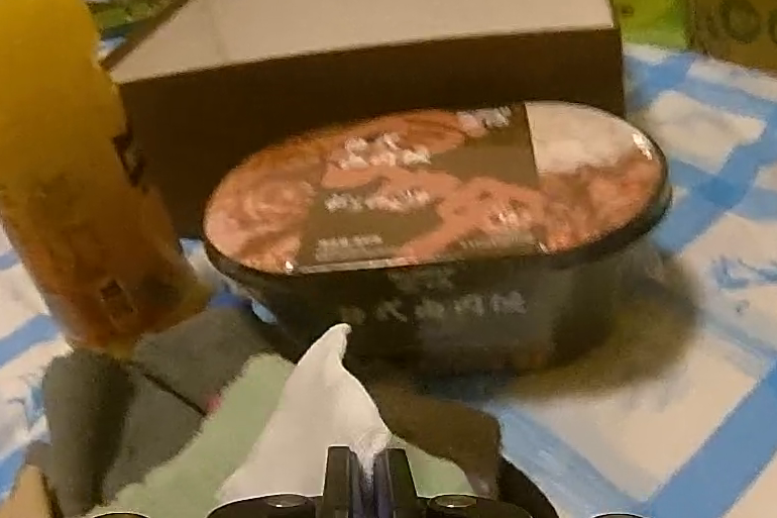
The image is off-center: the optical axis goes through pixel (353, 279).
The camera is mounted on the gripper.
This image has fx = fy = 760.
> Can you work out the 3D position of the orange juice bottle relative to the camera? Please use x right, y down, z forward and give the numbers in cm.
(-16.2, -11.4, 29.9)
